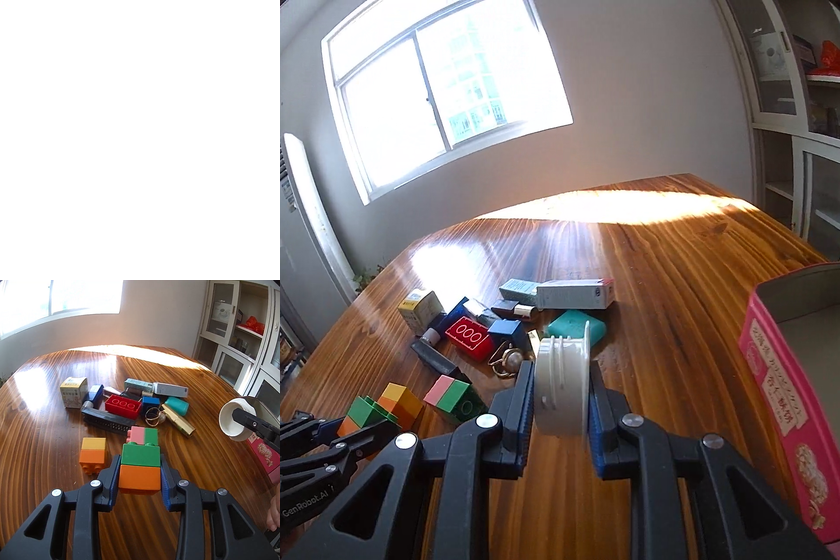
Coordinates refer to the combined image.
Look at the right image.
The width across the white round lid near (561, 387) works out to 21 mm.
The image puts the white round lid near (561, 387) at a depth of 99 mm.
